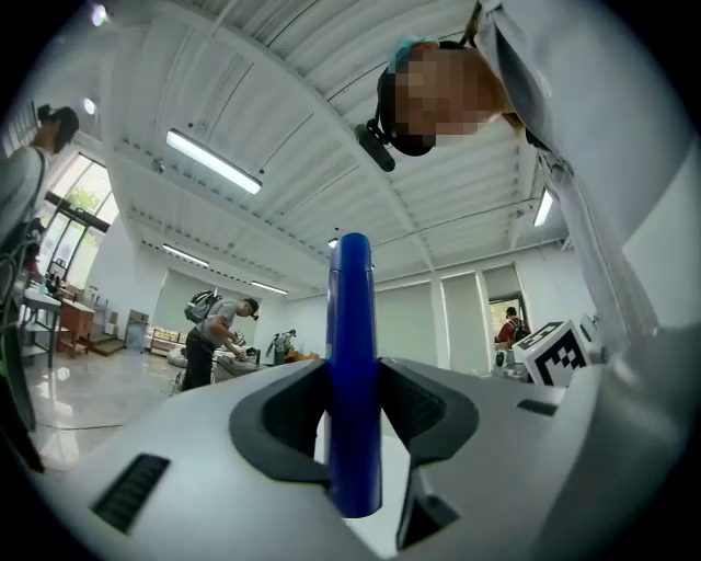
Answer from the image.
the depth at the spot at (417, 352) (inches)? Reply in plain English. In camera coordinates, the spot at (417, 352) has a depth of 127.5 inches.
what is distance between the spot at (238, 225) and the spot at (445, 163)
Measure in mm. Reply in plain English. The real-world distance between the spot at (238, 225) and the spot at (445, 163) is approximately 3201 millimeters.
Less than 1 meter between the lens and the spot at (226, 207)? No
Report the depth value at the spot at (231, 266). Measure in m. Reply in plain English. Relative to the camera, the spot at (231, 266) sits at a depth of 3.803 meters.
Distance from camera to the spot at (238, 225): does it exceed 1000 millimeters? Yes
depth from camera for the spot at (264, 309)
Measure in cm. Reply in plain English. The camera sees the spot at (264, 309) at a depth of 501.5 centimeters.
